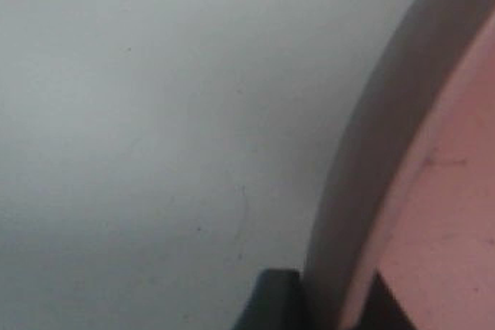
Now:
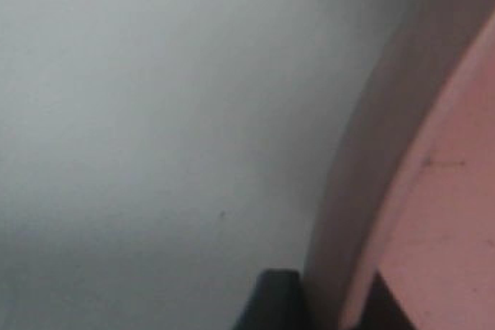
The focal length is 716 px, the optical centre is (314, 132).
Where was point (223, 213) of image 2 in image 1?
hidden
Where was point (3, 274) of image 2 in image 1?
[246, 187]
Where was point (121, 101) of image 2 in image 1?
[337, 38]
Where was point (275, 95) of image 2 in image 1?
hidden
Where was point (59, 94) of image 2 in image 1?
[291, 32]
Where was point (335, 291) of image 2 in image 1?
on the gripper
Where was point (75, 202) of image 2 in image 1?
[300, 126]
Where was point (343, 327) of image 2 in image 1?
on the gripper
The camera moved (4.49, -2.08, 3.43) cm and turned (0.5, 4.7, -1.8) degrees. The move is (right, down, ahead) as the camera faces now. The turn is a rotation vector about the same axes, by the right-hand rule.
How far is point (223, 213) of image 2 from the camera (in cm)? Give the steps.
Same point in image 1: hidden, so can't triangulate
Depth ≈ 23.4 cm
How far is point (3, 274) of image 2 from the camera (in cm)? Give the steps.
Same point in image 1: (246, 187)
Lens distortion: small
Without the rotation = (246, 187) rotated by (-0.5, -4.7, 1.8) degrees = (184, 191)
Disparity in x = 184 - 3 = 181 px
Pixels from centre = 184 - 314 = -130 px
Depth = (focal length × move right - pixels from centre × move ahead) / disparity = (716 × 4.49 - (-130) × 3.43) / 181 = (3214.84 - (-445.9)) / 181 = 3660.74 / 181 = 20.2 cm
